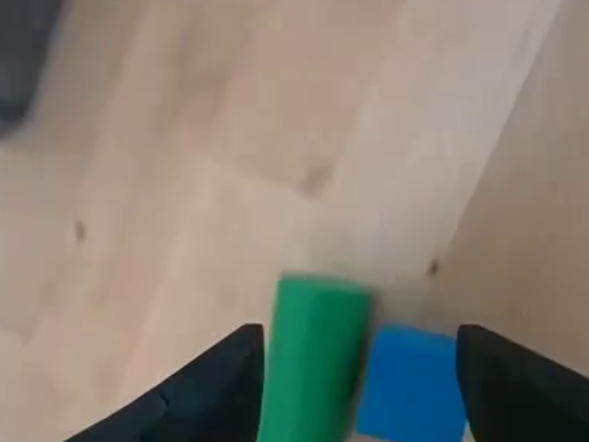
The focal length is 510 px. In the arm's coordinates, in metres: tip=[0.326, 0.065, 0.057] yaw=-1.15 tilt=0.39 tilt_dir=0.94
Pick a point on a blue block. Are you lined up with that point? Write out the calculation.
Blue block: pixel (412, 416)
Spot straight below the gripper: (373, 332)
Gap right in the image: about 0.010 m
Gap up in the image: about -0.023 m
Image right, in the arm's axes = (cos(yaw), sin(yaw)) = (cos(-1.15), sin(-1.15)) = (0.408, -0.913)
Image up, in the arm's axes = (-sin(yaw), cos(yaw)) = (0.913, 0.408)
Move = gap right * image right + gap up * image up = 0.010 * (0.408, -0.913) + (-0.023) * (0.913, 0.408) = (-0.017, -0.019) m
New position = tip + move = (0.326, 0.065) + (-0.017, -0.019) = (0.309, 0.046) m
Distance to move = sqrt((-0.017)^2 + (-0.019)^2) = 0.025 m
Lined up (within 0.02 m)? 0.025 >= 0.02, so no
